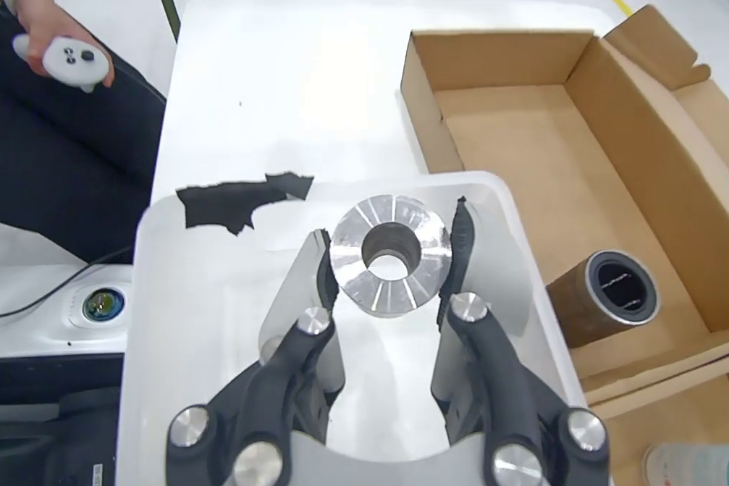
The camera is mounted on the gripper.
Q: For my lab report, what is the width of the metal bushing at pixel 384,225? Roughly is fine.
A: 4 cm
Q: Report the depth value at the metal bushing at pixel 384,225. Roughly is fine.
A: It's 12 cm away.
